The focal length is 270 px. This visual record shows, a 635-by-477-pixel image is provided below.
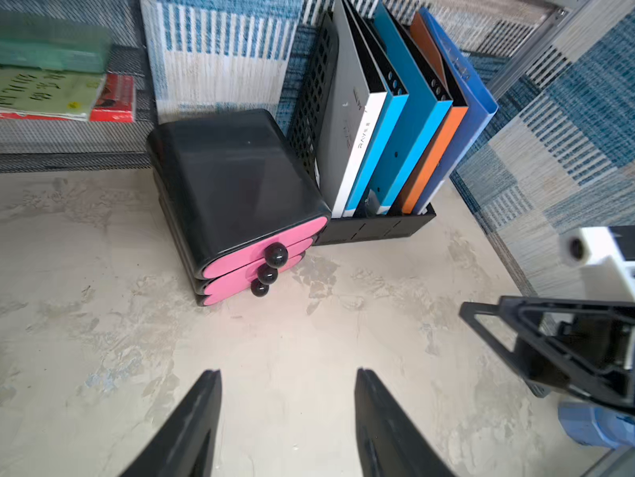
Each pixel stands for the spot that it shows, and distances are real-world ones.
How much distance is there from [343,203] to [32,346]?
1.555 feet

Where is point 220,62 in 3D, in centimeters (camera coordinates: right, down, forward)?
(-16.2, -27.5, 42.6)

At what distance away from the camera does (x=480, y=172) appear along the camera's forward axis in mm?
773

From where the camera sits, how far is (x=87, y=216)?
1.357 feet

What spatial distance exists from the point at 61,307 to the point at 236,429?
0.296 metres

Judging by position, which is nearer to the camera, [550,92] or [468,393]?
[468,393]

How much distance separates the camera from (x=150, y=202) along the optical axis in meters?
0.463

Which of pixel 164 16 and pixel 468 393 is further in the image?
pixel 468 393

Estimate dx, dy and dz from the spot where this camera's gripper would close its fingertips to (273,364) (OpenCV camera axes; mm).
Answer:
(-61, 135, 319)

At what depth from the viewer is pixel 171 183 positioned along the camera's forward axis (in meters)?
0.307

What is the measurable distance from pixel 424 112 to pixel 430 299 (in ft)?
1.187

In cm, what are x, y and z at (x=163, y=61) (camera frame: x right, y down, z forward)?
(-24.2, -26.0, 39.3)

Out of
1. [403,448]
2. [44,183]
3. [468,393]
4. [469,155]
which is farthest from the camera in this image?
[469,155]

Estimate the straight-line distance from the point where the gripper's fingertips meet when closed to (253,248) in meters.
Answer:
0.225

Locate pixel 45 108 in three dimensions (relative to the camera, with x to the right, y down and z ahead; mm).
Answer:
(-276, -124, 243)

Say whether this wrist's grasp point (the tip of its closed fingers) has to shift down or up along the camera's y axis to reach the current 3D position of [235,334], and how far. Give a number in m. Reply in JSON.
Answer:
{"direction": "down", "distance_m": 0.094}

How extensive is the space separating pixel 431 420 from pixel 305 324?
254 mm

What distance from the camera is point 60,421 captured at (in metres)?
0.300

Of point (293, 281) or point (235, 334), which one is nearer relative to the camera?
point (235, 334)

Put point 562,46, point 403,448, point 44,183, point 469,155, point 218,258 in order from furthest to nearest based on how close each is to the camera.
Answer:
point 469,155 > point 562,46 > point 44,183 > point 218,258 > point 403,448

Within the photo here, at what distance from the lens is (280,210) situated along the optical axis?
1.069ft

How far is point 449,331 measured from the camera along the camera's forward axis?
0.558 metres

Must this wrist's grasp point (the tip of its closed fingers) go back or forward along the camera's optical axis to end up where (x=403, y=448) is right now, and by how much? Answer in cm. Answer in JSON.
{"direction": "back", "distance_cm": 3.2}

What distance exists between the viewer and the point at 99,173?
1.487 feet

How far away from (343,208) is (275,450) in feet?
1.140

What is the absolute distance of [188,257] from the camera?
0.981 ft

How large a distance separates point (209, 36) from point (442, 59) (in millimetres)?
347
